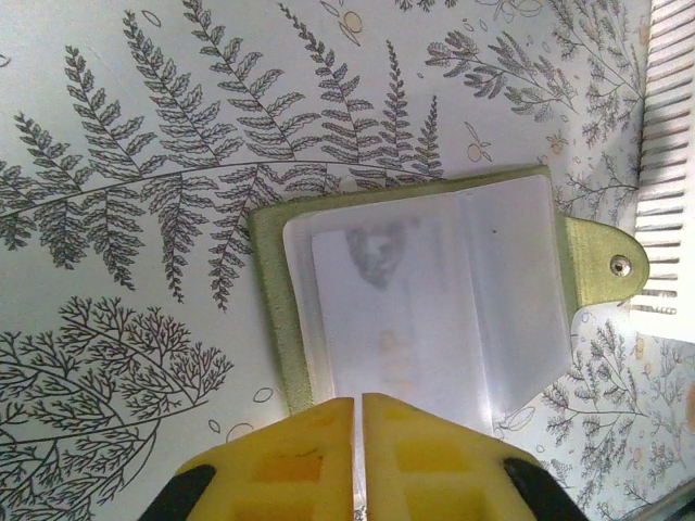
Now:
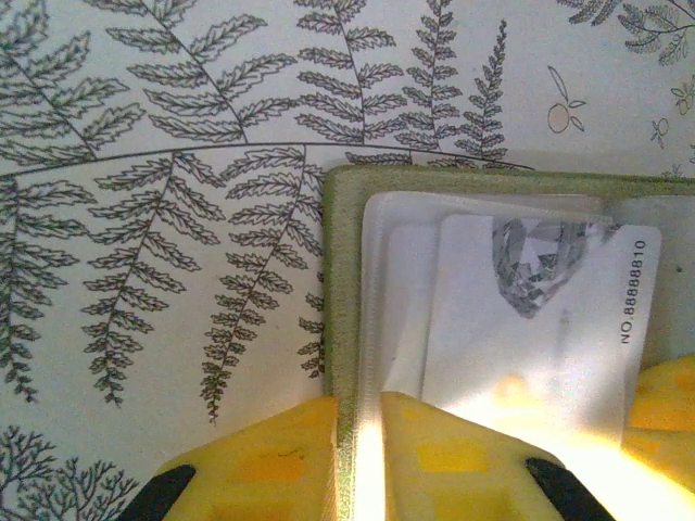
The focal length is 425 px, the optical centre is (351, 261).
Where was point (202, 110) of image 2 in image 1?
[272, 141]
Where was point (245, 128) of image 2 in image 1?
[295, 152]
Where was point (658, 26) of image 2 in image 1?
[531, 99]
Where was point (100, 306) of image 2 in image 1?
[218, 248]
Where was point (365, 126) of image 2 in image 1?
[359, 153]
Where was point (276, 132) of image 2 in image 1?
[310, 155]
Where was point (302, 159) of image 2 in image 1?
[325, 170]
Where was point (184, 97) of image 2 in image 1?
[263, 134]
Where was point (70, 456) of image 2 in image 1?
[197, 340]
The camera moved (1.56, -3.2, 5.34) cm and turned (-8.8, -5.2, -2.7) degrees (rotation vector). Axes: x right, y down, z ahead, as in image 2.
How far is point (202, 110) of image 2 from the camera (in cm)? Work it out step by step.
Same point in image 1: (272, 141)
Lens distortion: small
Without the rotation = (272, 141) rotated by (8.8, 5.2, 2.7) degrees = (316, 66)
Disparity in x = 316 - 202 = 114 px
Pixels from centre = 316 - 351 = -35 px
Depth = (focal length * move right - pixels from centre * move ahead) / disparity = (425 * 1.56 - (-35) * 5.34) / 114 = (663 - (-186.9)) / 114 = 849.9 / 114 = 7.5 cm
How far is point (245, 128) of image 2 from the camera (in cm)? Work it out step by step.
Same point in image 1: (295, 152)
Lens distortion: small
Without the rotation = (295, 152) rotated by (8.8, 5.2, 2.7) degrees = (339, 78)
Disparity in x = 339 - 245 = 94 px
Pixels from centre = 339 - 351 = -12 px
Depth = (focal length * move right - pixels from centre * move ahead) / disparity = (425 * 1.56 - (-12) * 5.34) / 94 = (663 - (-64.08)) / 94 = 727.08 / 94 = 7.7 cm
